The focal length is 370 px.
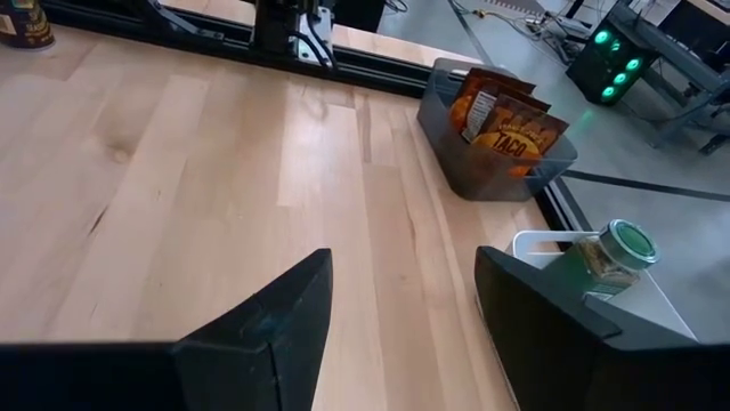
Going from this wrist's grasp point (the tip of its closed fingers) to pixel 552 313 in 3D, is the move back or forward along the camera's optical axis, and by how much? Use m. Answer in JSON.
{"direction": "back", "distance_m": 0.041}

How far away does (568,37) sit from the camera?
3.552 meters

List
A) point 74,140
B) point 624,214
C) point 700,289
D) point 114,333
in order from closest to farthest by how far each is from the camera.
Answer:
point 114,333, point 74,140, point 700,289, point 624,214

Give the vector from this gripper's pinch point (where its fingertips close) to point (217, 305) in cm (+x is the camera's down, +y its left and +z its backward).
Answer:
(6.2, 12.6, -17.8)

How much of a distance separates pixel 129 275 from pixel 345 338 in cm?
17.6

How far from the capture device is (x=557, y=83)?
3031mm

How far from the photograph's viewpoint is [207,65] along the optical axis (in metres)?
0.490

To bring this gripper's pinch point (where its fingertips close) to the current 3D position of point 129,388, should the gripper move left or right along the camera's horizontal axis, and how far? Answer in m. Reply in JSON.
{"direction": "left", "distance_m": 0.034}

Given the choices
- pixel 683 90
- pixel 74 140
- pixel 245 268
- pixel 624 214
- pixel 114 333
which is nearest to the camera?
pixel 114 333

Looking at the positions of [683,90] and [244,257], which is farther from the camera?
[683,90]

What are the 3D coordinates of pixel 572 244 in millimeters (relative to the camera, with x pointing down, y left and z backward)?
(41, -205, -359)

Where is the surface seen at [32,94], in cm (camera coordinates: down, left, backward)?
(-11.2, 34.2, -37.6)

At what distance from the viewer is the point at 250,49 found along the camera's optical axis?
0.508m

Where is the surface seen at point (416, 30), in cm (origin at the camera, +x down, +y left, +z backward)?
(-140.7, -43.3, -298.0)

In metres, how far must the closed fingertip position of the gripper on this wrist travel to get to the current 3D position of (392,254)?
0.262

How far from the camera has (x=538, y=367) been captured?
2.87 inches

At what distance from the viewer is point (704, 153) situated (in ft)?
9.515

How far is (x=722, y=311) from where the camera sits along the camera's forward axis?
1.734 meters

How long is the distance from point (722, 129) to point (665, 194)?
108.6 cm

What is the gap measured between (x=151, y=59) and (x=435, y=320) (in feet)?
1.521

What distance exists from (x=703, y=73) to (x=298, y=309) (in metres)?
3.432

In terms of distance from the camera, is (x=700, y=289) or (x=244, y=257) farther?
(x=700, y=289)

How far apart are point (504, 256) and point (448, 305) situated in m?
0.266

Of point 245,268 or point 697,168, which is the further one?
point 697,168

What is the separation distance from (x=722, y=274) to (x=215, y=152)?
2597mm

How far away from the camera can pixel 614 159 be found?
2446 mm

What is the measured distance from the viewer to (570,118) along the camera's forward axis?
105.78 inches
